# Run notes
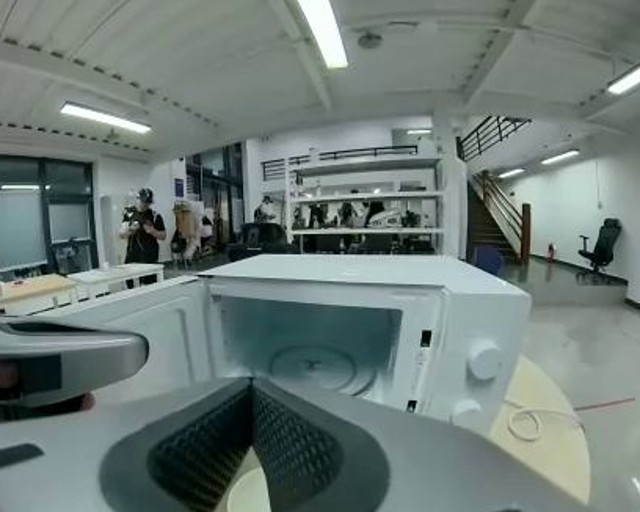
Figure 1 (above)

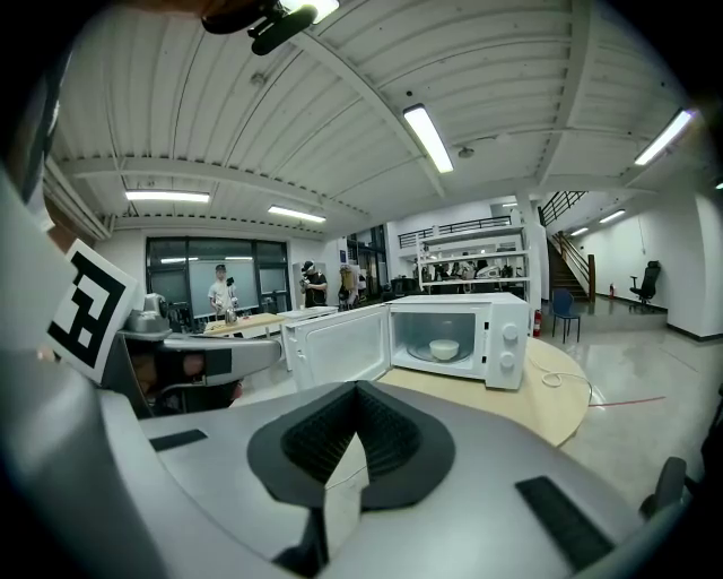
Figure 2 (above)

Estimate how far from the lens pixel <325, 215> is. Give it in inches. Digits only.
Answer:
153.4
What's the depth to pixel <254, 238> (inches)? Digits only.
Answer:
159.3
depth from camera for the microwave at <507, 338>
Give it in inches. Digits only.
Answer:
14.0
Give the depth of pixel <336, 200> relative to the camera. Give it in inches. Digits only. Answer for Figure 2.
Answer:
131.3
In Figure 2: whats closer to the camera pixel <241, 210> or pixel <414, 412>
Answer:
pixel <414, 412>
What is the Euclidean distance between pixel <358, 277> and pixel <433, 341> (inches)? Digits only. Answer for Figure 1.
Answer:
4.9
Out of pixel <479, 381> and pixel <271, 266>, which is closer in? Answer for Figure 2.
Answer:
pixel <479, 381>
